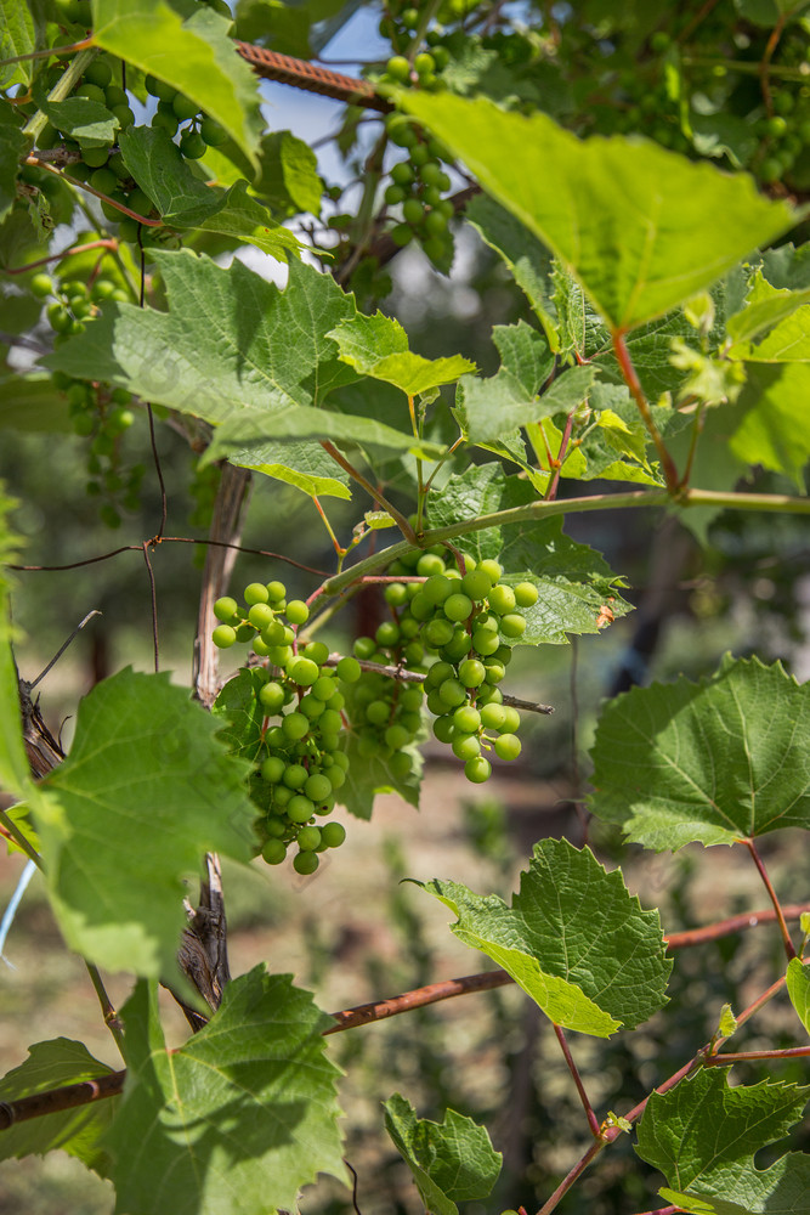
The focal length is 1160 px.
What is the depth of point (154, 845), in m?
0.360
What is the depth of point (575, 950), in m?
0.504
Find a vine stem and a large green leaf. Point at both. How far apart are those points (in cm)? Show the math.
Vine stem: pixel (644, 407), depth ≈ 39.2 cm
Large green leaf: pixel (609, 203), depth ≈ 34.5 cm
Gap across the image ≈ 5.6 cm
Depth gap = 39.2 - 34.5 = 4.7 cm
Straight-line distance = sqrt(gap across the image^2 + depth gap^2) = sqrt(5.6^2 + 4.7^2) = 7.3 cm
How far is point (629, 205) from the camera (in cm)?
34.3
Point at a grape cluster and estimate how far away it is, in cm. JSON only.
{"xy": [298, 723], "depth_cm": 45.8}
